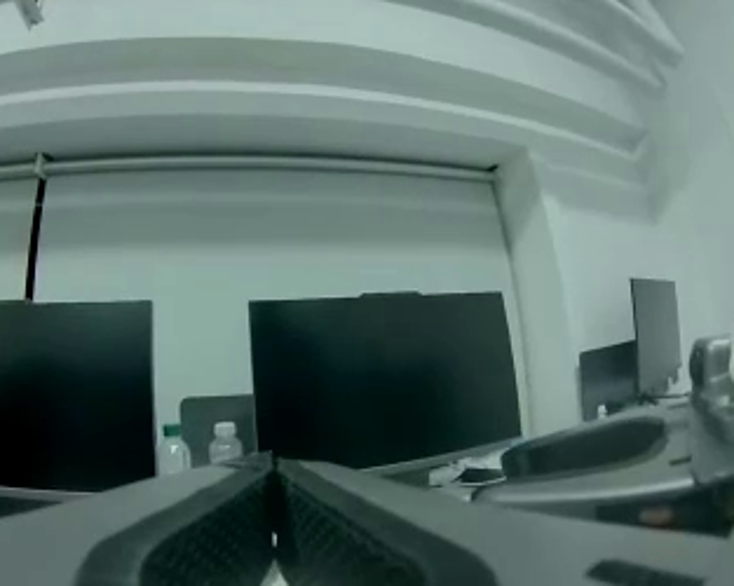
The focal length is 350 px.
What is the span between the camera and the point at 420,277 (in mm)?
1268

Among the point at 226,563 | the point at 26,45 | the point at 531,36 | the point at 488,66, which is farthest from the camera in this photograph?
the point at 488,66

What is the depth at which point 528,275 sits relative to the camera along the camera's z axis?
137.9cm

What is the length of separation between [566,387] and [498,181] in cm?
84.5

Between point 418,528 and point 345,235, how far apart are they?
1146 mm

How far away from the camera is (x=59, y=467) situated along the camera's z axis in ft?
1.183

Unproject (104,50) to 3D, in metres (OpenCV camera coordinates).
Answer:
(-0.708, -0.722, 0.713)

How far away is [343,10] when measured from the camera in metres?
1.012

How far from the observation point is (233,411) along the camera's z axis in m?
0.681

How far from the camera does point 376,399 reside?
61.0 centimetres

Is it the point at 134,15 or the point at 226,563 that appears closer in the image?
the point at 226,563

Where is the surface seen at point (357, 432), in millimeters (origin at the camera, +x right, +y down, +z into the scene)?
(-10, 236, 585)

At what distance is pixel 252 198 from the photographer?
1081mm

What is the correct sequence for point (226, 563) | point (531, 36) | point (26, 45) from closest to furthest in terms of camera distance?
point (226, 563) → point (26, 45) → point (531, 36)

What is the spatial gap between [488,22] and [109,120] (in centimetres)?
117.4

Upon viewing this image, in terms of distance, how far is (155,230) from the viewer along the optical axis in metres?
0.937

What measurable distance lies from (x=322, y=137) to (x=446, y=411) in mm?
889

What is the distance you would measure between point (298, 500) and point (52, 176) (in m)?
1.300

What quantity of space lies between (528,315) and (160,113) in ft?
4.702

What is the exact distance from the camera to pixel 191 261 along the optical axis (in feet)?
3.168

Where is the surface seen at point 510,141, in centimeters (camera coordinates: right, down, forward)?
(56.4, -56.8, 132.0)

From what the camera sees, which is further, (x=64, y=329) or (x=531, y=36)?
(x=531, y=36)

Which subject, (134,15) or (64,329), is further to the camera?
(134,15)
